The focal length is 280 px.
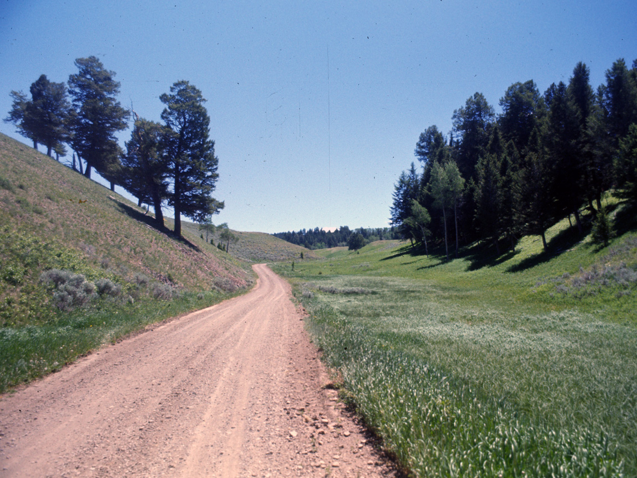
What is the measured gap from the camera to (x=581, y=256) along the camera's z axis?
24.3 metres

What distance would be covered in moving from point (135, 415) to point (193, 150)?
35.1m

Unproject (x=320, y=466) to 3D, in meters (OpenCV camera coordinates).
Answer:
(0.04, 3.18, 3.88)

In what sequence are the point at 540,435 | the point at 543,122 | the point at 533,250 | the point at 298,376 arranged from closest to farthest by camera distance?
the point at 540,435 < the point at 298,376 < the point at 533,250 < the point at 543,122

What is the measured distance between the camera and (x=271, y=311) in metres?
17.9

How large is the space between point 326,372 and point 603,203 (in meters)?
43.7

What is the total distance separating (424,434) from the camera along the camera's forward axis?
151 inches

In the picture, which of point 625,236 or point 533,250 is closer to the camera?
point 625,236

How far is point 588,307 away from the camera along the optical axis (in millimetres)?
13298

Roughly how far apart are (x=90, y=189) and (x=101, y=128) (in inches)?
528

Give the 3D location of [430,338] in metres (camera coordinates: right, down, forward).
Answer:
(4.35, 3.86, 10.59)

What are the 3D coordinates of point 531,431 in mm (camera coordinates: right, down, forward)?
(2898, 2608, 3662)

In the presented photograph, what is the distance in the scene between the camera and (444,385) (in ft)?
17.4

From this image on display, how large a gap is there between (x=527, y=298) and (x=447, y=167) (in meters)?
35.6

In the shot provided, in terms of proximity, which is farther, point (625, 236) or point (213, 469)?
point (625, 236)

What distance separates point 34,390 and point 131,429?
11.0 feet

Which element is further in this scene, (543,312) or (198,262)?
(198,262)

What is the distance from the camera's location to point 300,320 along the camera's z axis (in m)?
15.3

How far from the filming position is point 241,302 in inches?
856

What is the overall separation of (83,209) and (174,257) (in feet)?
24.9

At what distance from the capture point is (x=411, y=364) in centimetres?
662

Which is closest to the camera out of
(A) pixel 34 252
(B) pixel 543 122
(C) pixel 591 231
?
(A) pixel 34 252

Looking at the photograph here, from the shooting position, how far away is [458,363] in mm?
7355
